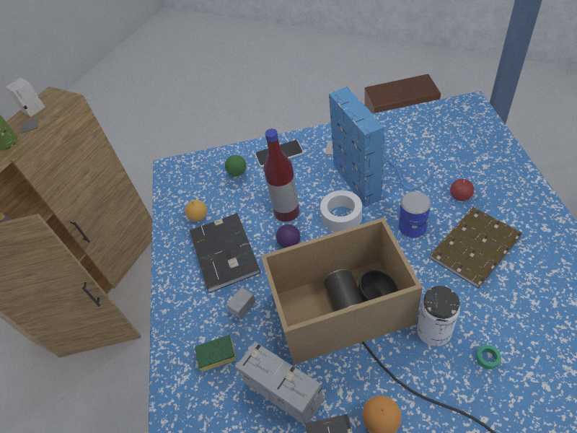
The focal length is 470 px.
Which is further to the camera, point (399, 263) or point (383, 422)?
point (399, 263)

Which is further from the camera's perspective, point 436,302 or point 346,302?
point 346,302

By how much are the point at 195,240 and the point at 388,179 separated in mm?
591

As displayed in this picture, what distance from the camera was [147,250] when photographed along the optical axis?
2557 mm

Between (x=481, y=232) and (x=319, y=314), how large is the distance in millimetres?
475

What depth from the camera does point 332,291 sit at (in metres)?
1.120

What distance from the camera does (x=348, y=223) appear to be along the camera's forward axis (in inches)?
50.21

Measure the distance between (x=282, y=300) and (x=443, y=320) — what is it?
40.0 cm

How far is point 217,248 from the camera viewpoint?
1.301 metres

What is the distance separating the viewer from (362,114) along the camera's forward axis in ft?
3.898

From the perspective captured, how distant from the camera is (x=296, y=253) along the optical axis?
1.099 m

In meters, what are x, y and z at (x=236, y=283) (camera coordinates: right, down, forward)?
(-0.137, 0.175, 1.245)

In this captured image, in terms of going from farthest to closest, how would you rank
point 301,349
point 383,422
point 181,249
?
1. point 181,249
2. point 301,349
3. point 383,422

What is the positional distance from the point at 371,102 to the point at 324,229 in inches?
47.08

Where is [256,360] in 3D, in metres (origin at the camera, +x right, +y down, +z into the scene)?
(-0.068, 0.304, 1.002)

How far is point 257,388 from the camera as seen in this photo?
1.030 m

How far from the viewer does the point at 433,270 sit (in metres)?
1.196

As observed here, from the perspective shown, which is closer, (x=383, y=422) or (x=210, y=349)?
(x=383, y=422)

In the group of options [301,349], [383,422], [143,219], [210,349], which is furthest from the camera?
[143,219]

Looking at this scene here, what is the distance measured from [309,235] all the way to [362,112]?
1.180 feet

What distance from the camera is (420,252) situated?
1.234m

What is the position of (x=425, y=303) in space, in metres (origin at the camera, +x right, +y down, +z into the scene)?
(0.285, 0.180, 0.983)

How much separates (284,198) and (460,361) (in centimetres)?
58.4
